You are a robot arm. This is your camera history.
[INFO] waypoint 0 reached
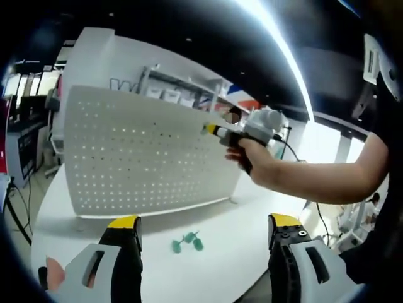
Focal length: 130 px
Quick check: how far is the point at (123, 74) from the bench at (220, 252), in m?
Somewhere around 2.93 m.
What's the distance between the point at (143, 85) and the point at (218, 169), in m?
roughly 1.94 m
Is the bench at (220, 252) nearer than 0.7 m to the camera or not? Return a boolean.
true
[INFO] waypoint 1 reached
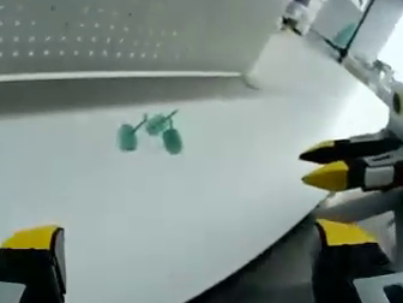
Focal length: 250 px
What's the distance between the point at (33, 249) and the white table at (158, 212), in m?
That's roughly 0.23 m.
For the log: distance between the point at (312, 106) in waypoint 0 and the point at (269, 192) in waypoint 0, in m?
Around 4.26 m.
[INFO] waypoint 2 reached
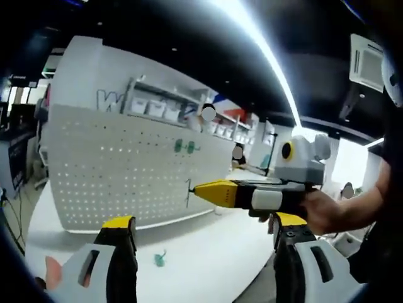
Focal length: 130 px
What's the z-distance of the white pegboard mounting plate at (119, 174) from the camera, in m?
Estimated at 0.31 m.
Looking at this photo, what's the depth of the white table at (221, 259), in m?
Roughly 0.34 m.
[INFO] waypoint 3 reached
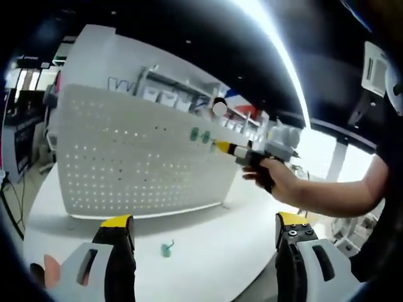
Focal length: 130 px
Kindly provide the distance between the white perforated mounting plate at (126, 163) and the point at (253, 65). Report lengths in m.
approx 3.12 m
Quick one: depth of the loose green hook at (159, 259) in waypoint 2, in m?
It's about 0.28 m away.
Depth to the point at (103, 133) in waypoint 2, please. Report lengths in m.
The point at (103, 133) in waypoint 2 sits about 0.26 m away.
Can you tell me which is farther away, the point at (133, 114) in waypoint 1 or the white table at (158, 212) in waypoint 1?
My answer is the point at (133, 114) in waypoint 1.
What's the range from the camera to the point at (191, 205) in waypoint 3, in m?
The depth is 0.53 m.
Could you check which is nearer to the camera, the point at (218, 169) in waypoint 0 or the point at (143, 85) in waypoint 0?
Closer: the point at (218, 169) in waypoint 0
